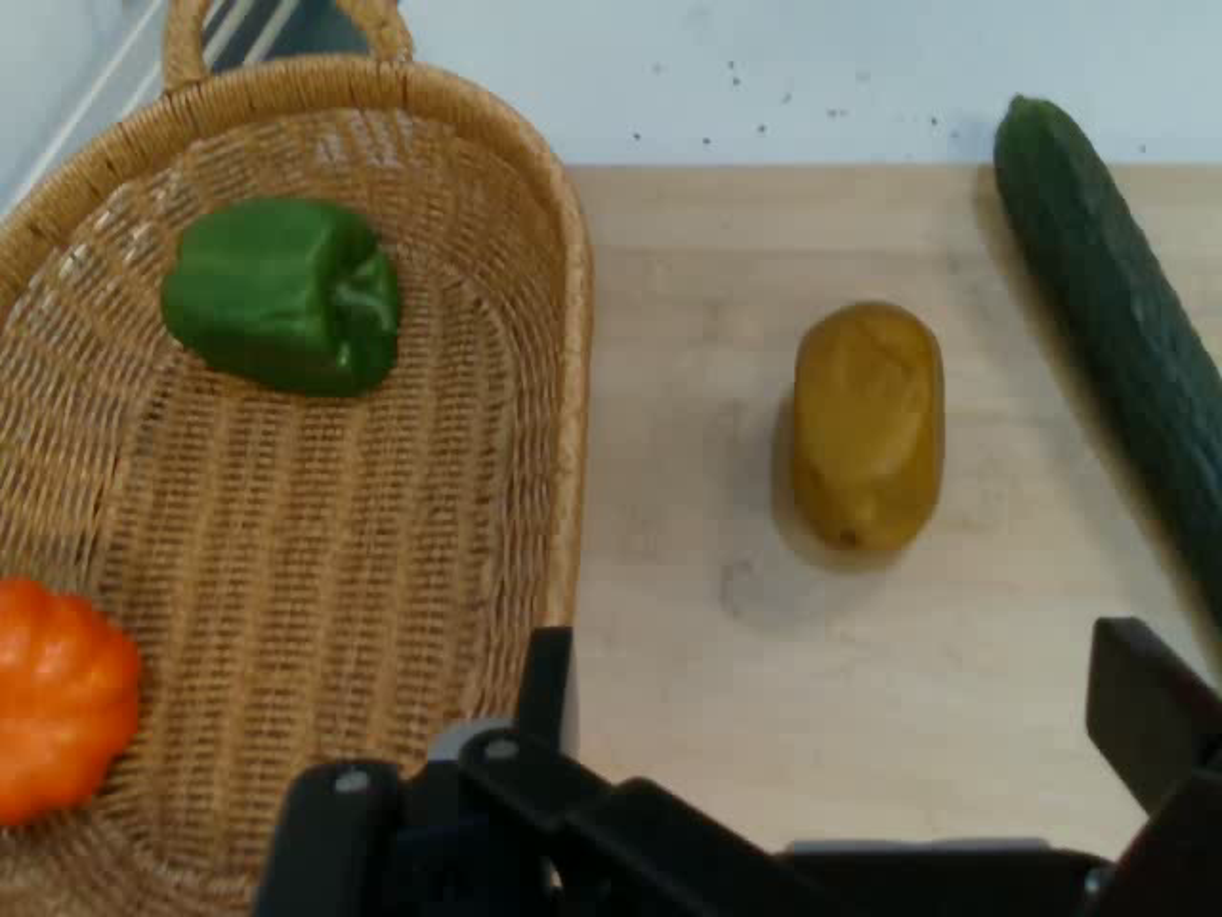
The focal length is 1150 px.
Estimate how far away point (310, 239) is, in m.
0.443
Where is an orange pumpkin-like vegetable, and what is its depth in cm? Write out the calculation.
Pixel: (56, 696)
Edges: (71, 597), (71, 807)
Size in pixels = 807 - 597 = 210 px
True size: about 7.1 cm
Depth = focal length * true size / size in pixels = 1150 * 7.1 / 210 = 38.9 cm
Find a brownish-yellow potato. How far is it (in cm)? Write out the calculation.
Pixel: (867, 423)
Edges: (866, 302), (866, 554)
Size in pixels = 554 - 302 = 252 px
True size: about 8.8 cm
Depth = focal length * true size / size in pixels = 1150 * 8.8 / 252 = 40.2 cm
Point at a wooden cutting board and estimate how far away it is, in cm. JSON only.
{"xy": [762, 629], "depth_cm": 41.2}
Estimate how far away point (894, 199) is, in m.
0.487
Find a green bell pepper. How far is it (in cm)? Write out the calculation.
Pixel: (283, 295)
Edges: (161, 297), (400, 297)
Size in pixels = 400 - 161 = 239 px
True size: about 9.1 cm
Depth = focal length * true size / size in pixels = 1150 * 9.1 / 239 = 43.8 cm
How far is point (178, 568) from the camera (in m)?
0.467
